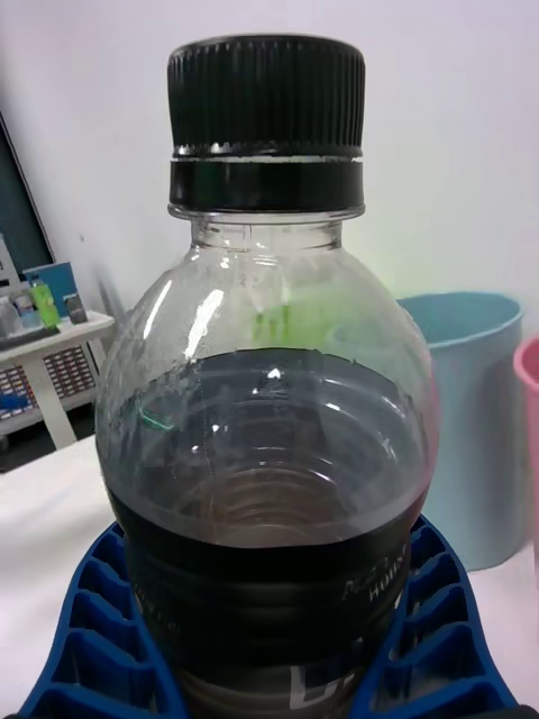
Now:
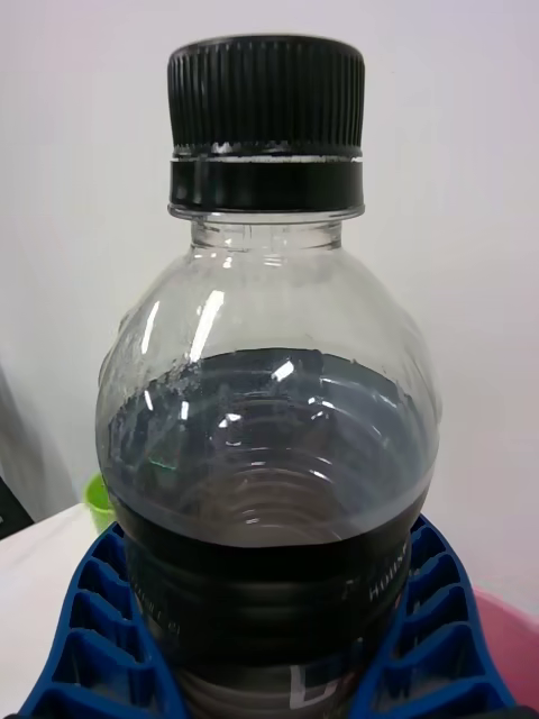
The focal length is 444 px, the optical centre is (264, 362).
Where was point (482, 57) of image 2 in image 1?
out of view
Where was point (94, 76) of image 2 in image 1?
out of view
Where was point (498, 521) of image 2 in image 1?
out of view
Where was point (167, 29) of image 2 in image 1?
out of view
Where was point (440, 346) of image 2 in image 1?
out of view
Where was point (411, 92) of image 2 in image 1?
out of view
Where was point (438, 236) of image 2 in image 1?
out of view
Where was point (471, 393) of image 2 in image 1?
out of view
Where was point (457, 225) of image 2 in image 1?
out of view
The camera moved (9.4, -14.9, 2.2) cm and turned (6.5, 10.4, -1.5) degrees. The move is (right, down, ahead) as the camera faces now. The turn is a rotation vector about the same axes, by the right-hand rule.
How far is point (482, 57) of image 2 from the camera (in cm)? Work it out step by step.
In image 1: out of view, so can't triangulate
Estimated depth: about 27.6 cm
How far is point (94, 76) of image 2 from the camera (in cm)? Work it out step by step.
In image 1: out of view, so can't triangulate
Estimated depth: about 63.7 cm
